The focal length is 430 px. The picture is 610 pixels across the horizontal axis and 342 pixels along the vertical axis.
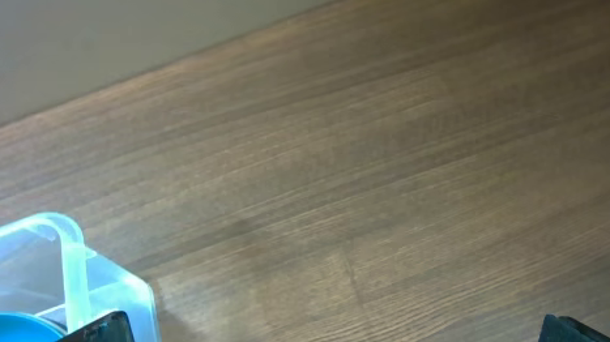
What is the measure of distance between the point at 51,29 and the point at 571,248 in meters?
0.53

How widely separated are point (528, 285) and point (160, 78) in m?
0.45

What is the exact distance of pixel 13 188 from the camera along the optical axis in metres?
0.48

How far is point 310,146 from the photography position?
0.44 metres

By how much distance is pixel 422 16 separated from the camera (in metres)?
0.49

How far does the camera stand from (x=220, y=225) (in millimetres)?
423

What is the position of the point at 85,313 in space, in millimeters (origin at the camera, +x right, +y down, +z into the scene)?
(-133, 87, 269)

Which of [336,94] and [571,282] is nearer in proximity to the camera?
[571,282]

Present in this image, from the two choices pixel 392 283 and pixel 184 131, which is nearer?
pixel 392 283

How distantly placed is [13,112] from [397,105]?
16.97 inches

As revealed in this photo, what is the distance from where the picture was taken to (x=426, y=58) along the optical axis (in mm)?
466

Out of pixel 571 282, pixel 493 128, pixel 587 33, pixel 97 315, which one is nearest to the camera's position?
pixel 97 315

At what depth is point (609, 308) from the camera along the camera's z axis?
330mm

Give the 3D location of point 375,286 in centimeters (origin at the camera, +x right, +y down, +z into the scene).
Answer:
(6.3, 10.3, 37.2)

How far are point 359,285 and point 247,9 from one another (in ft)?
1.08

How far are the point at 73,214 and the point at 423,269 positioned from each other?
35.5 cm

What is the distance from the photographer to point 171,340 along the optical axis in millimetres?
384

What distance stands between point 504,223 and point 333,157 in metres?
0.18

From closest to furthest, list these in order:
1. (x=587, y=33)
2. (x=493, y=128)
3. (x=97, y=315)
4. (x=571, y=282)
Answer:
(x=97, y=315) → (x=571, y=282) → (x=493, y=128) → (x=587, y=33)

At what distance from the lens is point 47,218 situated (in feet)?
0.98

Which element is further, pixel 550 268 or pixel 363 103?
pixel 363 103

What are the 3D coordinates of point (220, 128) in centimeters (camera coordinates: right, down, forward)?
(-9.0, -4.6, 47.1)

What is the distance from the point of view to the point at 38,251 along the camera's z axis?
32.3cm
